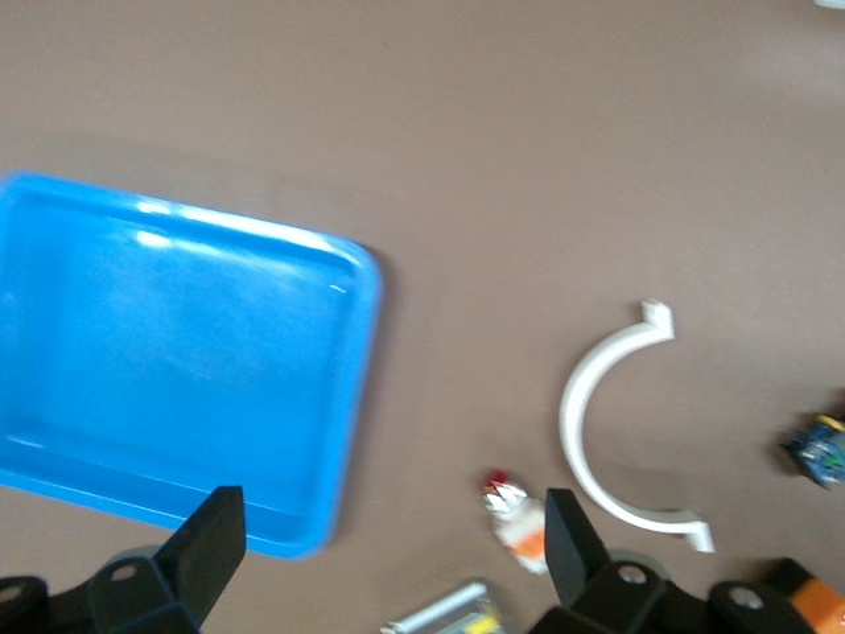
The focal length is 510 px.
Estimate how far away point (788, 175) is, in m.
0.386
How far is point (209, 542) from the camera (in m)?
0.127
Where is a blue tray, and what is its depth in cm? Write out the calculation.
Pixel: (186, 344)
Opposite edges: (135, 517), (198, 209)
Size in the image = sqrt((198 - 135)^2 + (517 - 209)^2) = 314 px
Real size ≈ 26.0 cm
Depth = focal length * real size / size in the image = 510 * 26.0 / 314 = 42.2 cm
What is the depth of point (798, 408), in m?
0.398
